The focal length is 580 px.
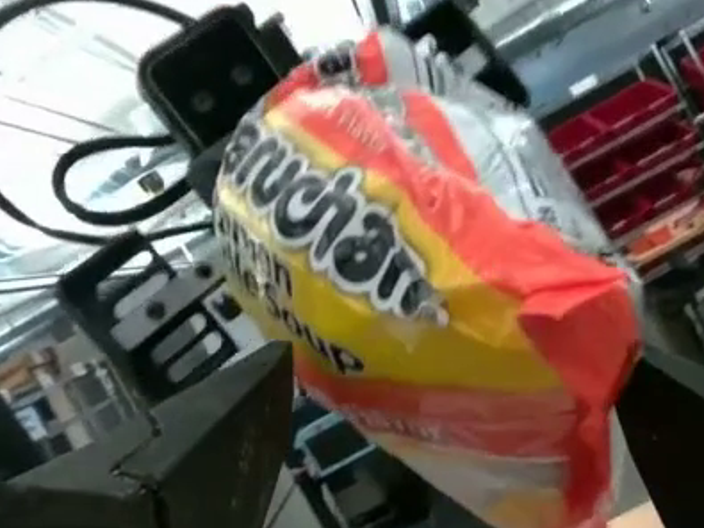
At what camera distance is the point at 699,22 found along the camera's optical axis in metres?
3.980

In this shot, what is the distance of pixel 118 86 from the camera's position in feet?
12.244

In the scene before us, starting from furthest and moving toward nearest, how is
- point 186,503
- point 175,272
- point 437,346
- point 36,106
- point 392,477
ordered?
point 36,106 > point 392,477 > point 175,272 > point 437,346 > point 186,503

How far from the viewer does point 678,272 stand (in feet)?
8.622

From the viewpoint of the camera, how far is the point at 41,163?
13.218 ft

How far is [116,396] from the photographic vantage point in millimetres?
4712

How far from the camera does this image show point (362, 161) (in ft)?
0.328

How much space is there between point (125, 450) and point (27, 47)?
3.576m

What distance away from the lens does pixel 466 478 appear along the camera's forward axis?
0.101m

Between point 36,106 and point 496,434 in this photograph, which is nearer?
point 496,434

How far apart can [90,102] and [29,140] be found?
448 mm

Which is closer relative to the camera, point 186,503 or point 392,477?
point 186,503

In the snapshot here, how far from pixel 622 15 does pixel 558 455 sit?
5098 millimetres

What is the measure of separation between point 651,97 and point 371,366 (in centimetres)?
441.6

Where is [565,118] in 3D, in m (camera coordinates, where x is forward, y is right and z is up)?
(3.983, 1.528, 1.035)

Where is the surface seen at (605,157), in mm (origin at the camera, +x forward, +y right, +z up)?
(3861, 1762, 737)

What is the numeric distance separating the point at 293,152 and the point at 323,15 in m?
4.089

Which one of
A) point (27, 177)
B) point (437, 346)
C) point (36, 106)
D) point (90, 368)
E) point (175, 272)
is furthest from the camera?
point (90, 368)

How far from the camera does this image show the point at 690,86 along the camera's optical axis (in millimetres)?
3726

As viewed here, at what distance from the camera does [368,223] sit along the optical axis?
0.094 m

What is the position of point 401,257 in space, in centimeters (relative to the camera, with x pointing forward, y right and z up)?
(8.9, 0.8, 0.1)

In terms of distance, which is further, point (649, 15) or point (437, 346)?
point (649, 15)
